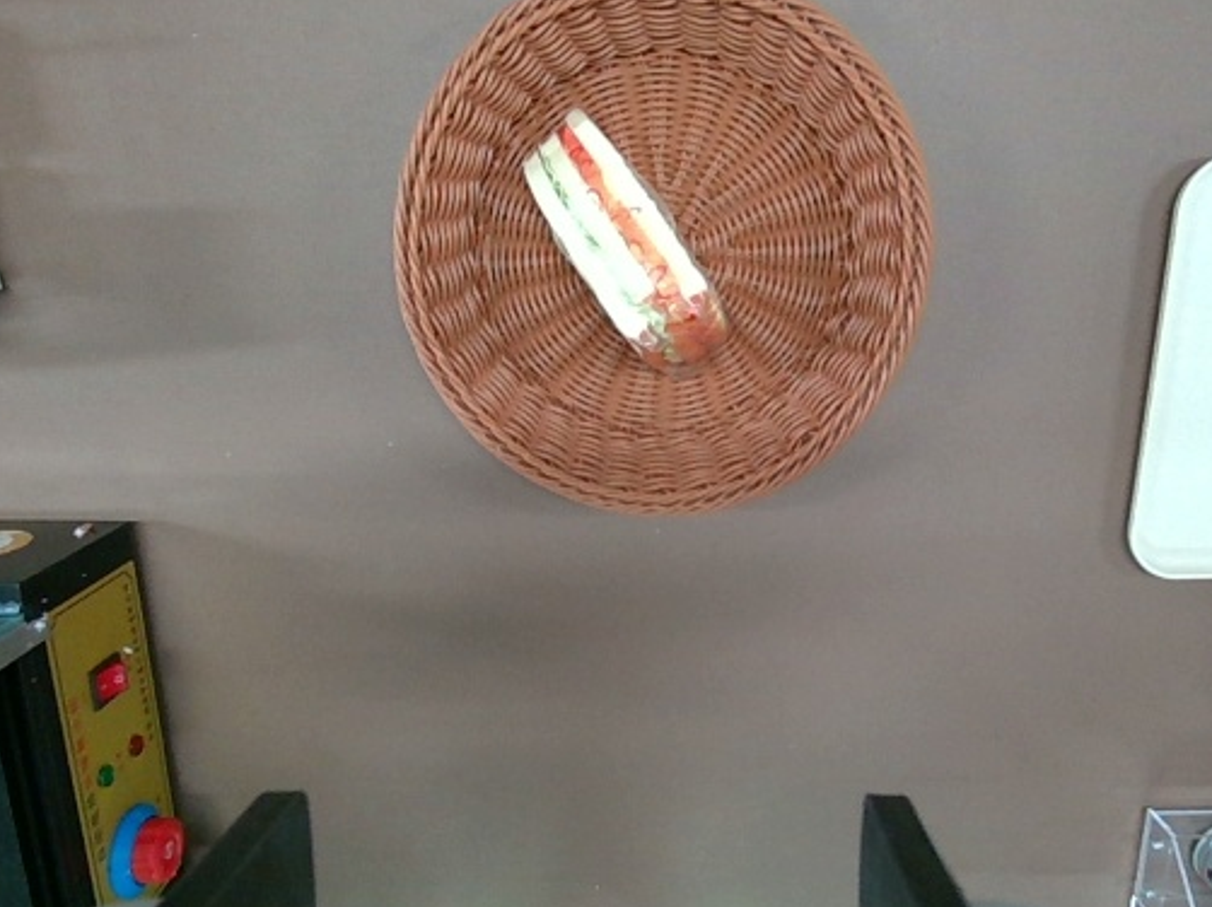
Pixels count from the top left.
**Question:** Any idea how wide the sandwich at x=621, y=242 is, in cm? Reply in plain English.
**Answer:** It measures about 5.0 centimetres.

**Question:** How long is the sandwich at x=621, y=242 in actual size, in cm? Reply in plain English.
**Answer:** Probably 14.2 centimetres.

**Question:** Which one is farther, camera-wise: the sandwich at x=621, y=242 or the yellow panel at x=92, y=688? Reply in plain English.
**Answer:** The yellow panel is the farther one.

